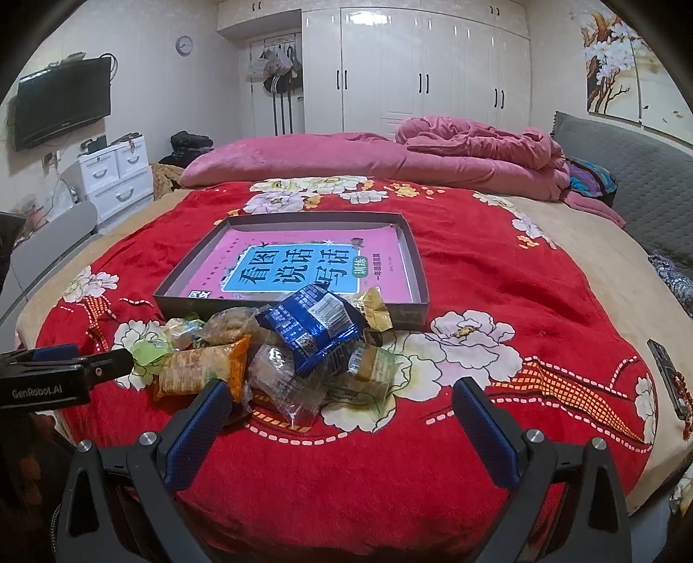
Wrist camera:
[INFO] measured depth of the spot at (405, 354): 22.7 cm
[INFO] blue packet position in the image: (310, 323)
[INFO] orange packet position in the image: (199, 366)
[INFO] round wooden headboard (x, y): No round wooden headboard in this image
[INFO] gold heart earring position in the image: Not in frame
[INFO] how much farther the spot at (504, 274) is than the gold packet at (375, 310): 8.9 cm
